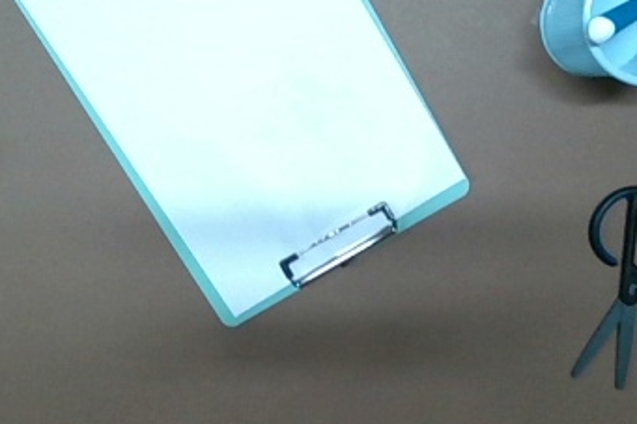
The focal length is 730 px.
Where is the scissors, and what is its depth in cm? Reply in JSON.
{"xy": [634, 279], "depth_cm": 56.1}
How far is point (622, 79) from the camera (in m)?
0.443
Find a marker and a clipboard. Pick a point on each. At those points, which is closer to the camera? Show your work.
Marker: at (604, 27), depth ≈ 41.7 cm
Clipboard: at (213, 32), depth ≈ 53.2 cm
Comparison: 41.7 < 53.2
Answer: marker
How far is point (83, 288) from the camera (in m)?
0.576
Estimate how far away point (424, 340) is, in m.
0.579
